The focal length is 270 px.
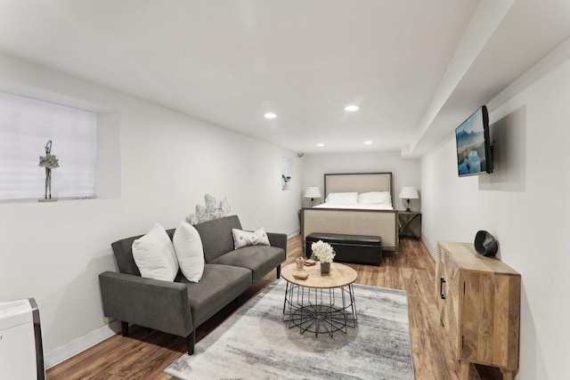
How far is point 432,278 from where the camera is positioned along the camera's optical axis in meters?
3.78

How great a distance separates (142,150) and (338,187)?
17.6ft

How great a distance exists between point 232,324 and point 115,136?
2.10 metres

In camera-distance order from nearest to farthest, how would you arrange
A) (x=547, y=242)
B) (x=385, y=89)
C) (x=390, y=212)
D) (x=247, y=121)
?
(x=547, y=242)
(x=385, y=89)
(x=247, y=121)
(x=390, y=212)

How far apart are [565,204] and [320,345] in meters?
1.87

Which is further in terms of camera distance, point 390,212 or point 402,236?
point 402,236

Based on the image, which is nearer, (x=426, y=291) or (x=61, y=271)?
(x=61, y=271)

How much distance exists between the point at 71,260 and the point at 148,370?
1.06m

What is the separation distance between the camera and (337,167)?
292 inches

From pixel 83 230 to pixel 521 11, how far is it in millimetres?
3004

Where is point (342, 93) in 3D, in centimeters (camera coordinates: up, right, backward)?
(93, 56, -262)

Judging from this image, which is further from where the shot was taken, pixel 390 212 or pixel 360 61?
pixel 390 212

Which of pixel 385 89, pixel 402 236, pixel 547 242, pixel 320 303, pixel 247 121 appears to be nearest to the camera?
pixel 547 242

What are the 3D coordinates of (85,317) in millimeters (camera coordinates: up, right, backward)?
(-1069, -1671, -2273)

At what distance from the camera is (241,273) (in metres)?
2.78

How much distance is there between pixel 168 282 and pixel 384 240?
3782 mm

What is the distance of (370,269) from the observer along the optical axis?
4270mm

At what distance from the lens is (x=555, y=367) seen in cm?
129

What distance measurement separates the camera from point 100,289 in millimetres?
2365

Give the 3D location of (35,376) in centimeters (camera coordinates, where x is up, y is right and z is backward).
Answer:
(-105, -140, -152)

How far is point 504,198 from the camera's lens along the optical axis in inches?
73.8

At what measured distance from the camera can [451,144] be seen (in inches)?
136

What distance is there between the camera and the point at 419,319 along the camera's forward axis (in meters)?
2.66
